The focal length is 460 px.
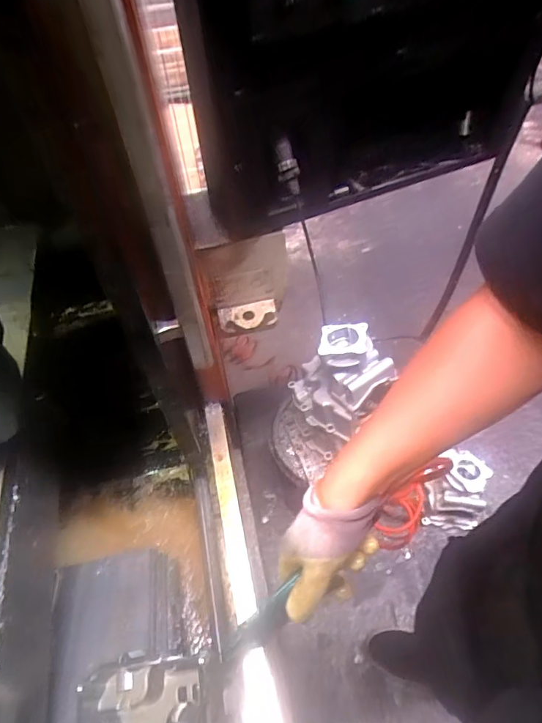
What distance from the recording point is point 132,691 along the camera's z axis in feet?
2.191

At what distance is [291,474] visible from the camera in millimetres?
1094

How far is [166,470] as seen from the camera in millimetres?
1173

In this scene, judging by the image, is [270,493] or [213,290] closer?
[213,290]

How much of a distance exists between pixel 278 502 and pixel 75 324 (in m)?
0.882

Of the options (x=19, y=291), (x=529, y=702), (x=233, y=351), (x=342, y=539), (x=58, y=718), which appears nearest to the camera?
(x=529, y=702)

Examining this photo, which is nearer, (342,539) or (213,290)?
(342,539)

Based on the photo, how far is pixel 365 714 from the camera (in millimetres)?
1073

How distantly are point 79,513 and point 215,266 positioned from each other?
2.283ft

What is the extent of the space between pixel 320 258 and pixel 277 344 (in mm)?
609

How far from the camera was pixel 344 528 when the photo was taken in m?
0.425

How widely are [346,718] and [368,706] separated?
0.060 m

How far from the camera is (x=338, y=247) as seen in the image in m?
2.381

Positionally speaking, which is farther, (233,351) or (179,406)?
(233,351)

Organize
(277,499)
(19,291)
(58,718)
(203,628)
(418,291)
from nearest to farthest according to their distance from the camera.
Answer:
1. (58,718)
2. (203,628)
3. (19,291)
4. (277,499)
5. (418,291)

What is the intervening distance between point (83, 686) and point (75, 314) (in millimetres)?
1093

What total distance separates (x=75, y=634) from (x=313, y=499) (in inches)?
25.32

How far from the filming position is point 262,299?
87.6cm

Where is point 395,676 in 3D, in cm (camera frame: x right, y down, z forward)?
(30.6, 77.6, 112.1)

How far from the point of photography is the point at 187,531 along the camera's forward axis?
1076mm

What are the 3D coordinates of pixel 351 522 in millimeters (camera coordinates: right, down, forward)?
(75, 151, 427)

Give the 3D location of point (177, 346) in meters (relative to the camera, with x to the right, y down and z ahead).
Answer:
(-0.137, -0.022, 0.669)

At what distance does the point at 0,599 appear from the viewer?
0.641m
